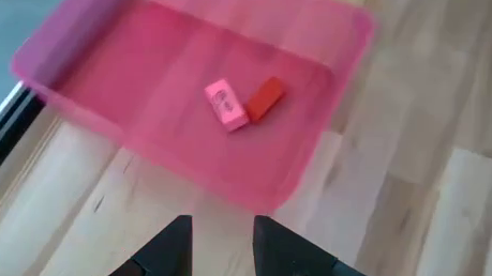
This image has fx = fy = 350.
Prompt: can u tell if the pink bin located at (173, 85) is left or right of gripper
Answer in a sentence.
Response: The side of the gripper that the pink bin located at (173, 85) is on is the left.

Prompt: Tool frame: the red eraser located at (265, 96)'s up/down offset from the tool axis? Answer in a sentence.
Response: In the gripper frame, the vertical correction needed to align with the red eraser located at (265, 96) is 1.2 cm up.

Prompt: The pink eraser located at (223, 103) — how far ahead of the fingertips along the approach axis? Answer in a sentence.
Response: Along the gripper's pointing direction, the pink eraser located at (223, 103) lies ahead of the fingertips by 23.1 cm.

